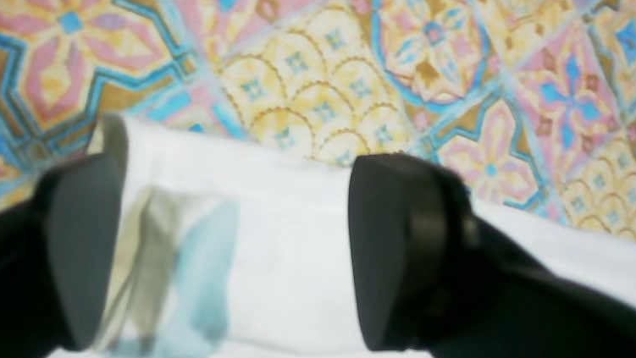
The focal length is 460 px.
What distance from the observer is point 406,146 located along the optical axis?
26.5 centimetres

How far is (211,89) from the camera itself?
208 millimetres

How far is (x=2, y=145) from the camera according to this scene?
0.161m

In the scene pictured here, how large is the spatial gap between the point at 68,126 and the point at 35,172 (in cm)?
2.2

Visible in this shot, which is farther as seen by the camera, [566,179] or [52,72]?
[566,179]

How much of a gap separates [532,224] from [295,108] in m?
0.172

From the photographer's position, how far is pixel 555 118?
0.337 m

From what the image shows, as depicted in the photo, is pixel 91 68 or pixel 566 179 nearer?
pixel 91 68

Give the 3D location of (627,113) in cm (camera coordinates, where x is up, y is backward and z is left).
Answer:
(4.7, -38.2, -22.6)

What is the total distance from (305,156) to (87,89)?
0.103m

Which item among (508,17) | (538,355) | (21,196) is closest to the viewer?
(538,355)

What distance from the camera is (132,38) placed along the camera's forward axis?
192 millimetres

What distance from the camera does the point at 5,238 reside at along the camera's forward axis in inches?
2.68

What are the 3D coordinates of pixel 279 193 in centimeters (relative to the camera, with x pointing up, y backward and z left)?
(-0.7, -21.3, 1.8)

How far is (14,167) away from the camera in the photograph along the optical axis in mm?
162

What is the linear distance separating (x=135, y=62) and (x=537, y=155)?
0.257 m

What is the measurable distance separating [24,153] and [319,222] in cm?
13.3

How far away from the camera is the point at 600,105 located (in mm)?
365

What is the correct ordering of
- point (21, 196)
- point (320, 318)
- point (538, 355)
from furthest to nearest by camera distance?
point (320, 318)
point (21, 196)
point (538, 355)

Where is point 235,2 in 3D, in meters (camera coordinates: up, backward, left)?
(0.083, -0.219, 0.040)

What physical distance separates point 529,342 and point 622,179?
0.356 meters

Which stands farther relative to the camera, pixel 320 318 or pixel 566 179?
pixel 566 179

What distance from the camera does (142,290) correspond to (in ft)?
0.598
